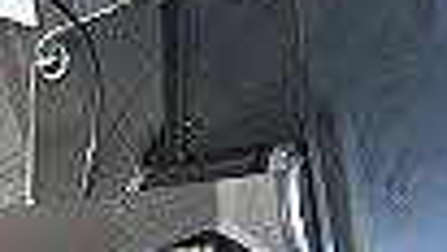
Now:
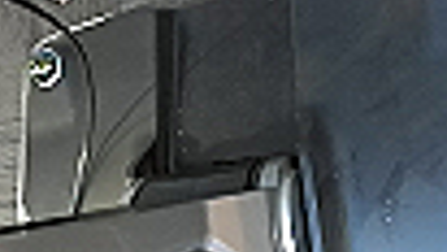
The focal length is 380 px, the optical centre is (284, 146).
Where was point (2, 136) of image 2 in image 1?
[2, 176]
